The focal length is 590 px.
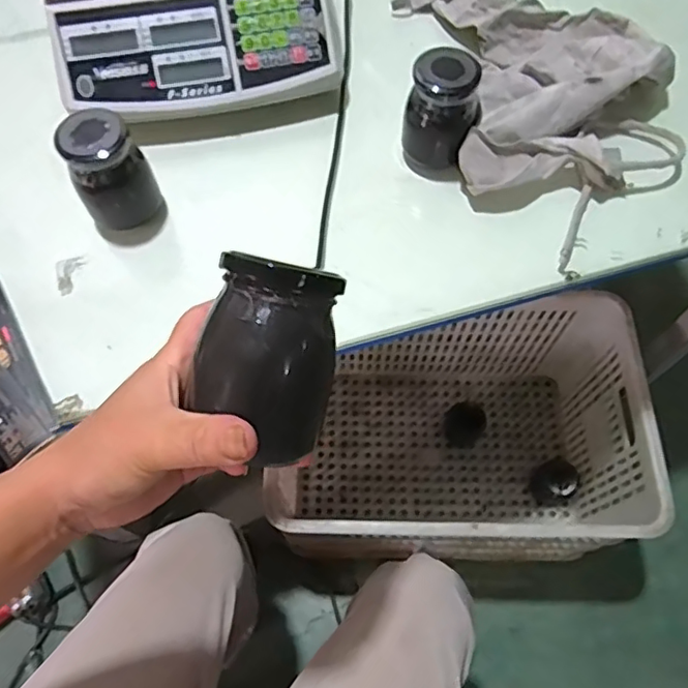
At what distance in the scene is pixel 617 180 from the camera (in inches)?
22.23

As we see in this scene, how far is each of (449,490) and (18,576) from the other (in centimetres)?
85.5

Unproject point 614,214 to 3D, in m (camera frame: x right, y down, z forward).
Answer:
(0.257, -0.123, 0.564)

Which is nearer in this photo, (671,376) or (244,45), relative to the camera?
(244,45)

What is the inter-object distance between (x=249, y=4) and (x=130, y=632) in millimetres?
583

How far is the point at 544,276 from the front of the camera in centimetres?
52.5

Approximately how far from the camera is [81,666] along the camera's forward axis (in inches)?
19.02

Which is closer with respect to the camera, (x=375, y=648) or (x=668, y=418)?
(x=375, y=648)

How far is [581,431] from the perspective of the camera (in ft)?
3.33

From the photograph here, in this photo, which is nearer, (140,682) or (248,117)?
(140,682)

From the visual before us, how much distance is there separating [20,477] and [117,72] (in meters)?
0.44

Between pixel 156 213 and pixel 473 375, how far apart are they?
2.409ft

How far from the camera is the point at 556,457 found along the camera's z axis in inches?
41.72

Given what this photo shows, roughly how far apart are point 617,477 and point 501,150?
1.836 feet

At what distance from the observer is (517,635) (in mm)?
966

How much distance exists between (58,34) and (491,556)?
0.91 metres

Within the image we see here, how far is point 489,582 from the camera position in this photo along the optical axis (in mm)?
1012

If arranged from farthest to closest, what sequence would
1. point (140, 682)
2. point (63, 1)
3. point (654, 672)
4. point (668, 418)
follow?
1. point (668, 418)
2. point (654, 672)
3. point (63, 1)
4. point (140, 682)

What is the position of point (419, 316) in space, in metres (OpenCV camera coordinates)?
(0.066, -0.024, 0.517)

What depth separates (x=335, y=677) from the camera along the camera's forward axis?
49.0 centimetres

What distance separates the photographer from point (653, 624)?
965 mm

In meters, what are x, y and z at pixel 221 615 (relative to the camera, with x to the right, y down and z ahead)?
(-0.116, 0.257, 0.564)

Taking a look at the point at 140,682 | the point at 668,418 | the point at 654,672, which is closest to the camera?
the point at 140,682
